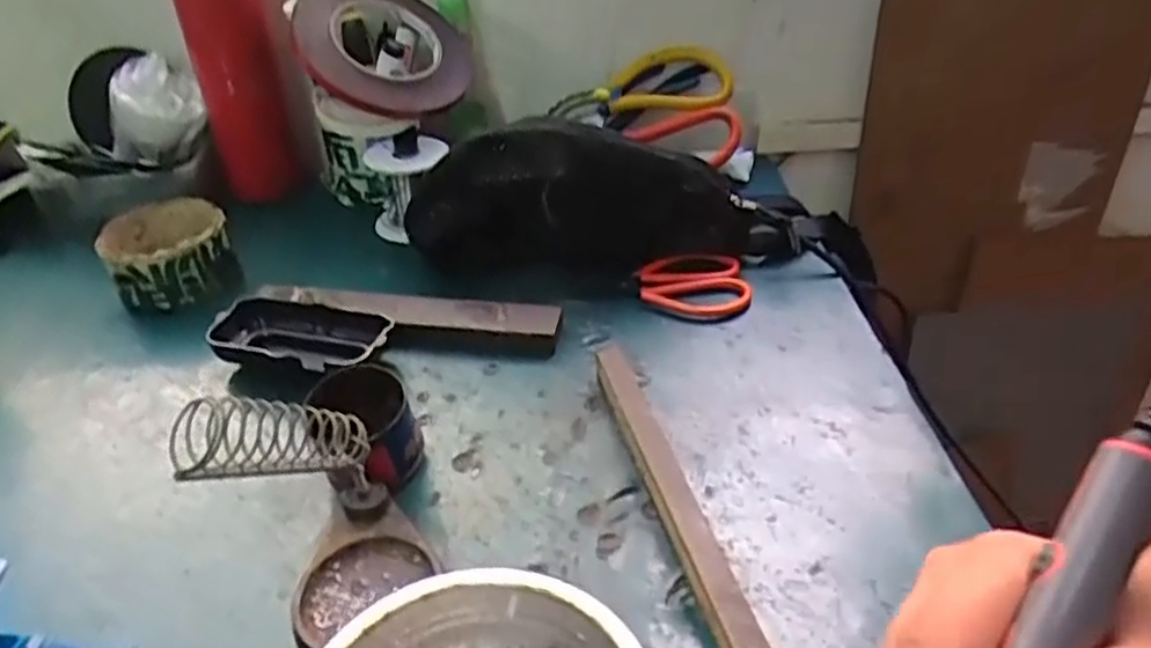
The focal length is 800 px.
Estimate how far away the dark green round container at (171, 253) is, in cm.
56.9
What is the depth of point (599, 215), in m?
0.54
